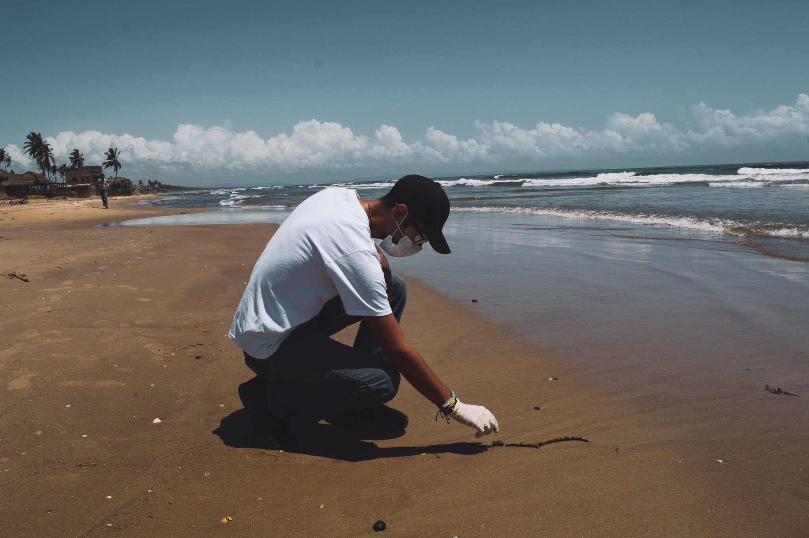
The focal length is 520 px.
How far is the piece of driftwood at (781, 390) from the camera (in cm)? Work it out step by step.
Edge pixels: (764, 388), (799, 395)
True size ≈ 19.2 cm
Apparent size = sqrt((799 - 764)^2 + (395 - 388)^2) = 36 px
Depth = focal length * true size / apparent size = 520 * 19.2 / 36 = 277.3 cm
